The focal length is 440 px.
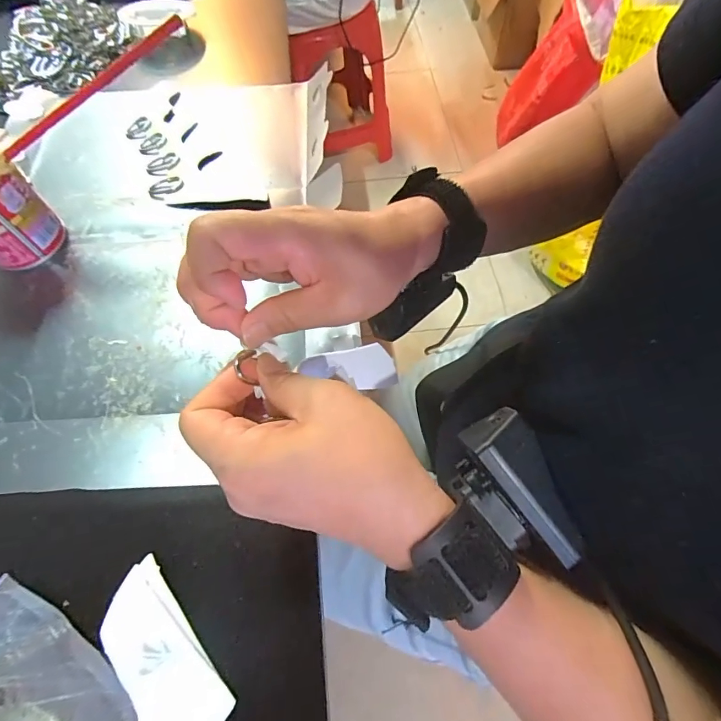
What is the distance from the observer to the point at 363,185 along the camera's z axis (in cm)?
149.6

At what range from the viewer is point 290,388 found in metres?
0.19

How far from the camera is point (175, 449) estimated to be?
0.939 feet

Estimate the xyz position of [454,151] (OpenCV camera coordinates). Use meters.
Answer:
(0.369, -0.819, 1.709)

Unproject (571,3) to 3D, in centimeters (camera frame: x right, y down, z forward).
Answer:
(55.2, -93.6, 114.6)

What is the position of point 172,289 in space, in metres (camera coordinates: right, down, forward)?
(-0.151, -0.057, 0.351)

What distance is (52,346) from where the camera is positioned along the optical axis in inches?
13.25

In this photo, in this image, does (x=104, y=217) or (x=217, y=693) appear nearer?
(x=217, y=693)

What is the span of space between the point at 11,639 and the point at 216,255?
9.79 inches

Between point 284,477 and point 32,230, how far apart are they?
33.6cm

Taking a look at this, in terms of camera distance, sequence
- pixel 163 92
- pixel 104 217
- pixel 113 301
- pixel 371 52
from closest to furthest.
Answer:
pixel 113 301 < pixel 104 217 < pixel 163 92 < pixel 371 52

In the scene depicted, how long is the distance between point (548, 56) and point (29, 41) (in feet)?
4.22

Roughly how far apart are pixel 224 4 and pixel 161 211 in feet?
1.39

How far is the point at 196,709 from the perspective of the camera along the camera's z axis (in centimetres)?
22.5

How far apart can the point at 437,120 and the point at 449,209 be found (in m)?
1.76

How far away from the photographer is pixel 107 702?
0.764 feet

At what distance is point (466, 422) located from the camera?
14.53 inches

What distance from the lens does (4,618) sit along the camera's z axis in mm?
249

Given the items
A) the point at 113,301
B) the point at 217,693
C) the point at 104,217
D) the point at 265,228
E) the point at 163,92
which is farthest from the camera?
the point at 163,92

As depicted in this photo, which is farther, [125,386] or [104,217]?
[104,217]

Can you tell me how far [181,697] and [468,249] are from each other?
0.935 ft

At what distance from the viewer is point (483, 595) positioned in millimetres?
162

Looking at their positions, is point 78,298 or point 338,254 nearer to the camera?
point 338,254
